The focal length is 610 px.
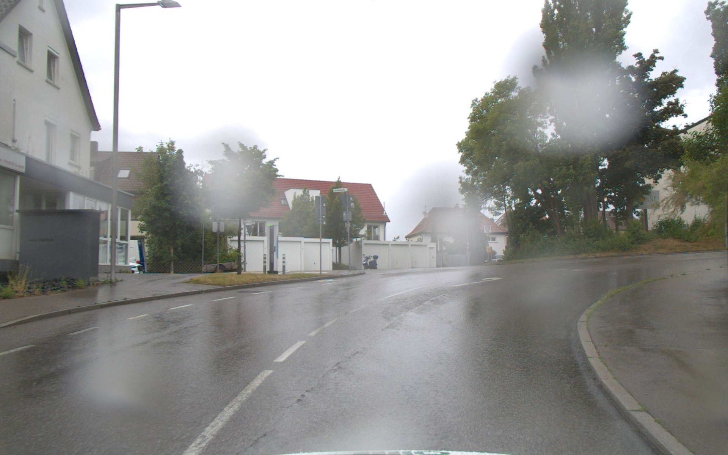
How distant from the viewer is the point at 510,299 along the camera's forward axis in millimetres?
13920

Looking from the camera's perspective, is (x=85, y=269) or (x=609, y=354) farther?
(x=85, y=269)

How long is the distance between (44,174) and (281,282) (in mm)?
8378

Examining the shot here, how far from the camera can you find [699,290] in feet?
44.9

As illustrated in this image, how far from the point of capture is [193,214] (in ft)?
128

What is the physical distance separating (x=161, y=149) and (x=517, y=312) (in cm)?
3590

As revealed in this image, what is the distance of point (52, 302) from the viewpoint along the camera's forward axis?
12.5 metres

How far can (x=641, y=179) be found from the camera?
1677 inches

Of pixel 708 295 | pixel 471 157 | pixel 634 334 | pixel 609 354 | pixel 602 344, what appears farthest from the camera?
pixel 471 157

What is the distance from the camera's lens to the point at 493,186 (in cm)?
4917

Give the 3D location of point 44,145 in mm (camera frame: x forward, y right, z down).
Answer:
(23044, -12241, -2818)

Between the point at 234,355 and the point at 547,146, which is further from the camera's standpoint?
the point at 547,146

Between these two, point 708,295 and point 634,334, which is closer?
point 634,334

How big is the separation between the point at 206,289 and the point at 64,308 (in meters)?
5.29

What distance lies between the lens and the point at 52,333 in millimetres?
9331

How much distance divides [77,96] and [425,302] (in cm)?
1947

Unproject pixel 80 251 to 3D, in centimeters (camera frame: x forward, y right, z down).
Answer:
(1769, -836, 76)

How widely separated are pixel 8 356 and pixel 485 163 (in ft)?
134

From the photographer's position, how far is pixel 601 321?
969cm

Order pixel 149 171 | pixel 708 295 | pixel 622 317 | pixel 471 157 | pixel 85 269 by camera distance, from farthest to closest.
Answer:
1. pixel 471 157
2. pixel 149 171
3. pixel 85 269
4. pixel 708 295
5. pixel 622 317

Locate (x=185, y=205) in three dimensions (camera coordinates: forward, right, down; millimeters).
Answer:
(38199, -11536, -1073)

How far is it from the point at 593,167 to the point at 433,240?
36.1m

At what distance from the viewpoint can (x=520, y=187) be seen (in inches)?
1715
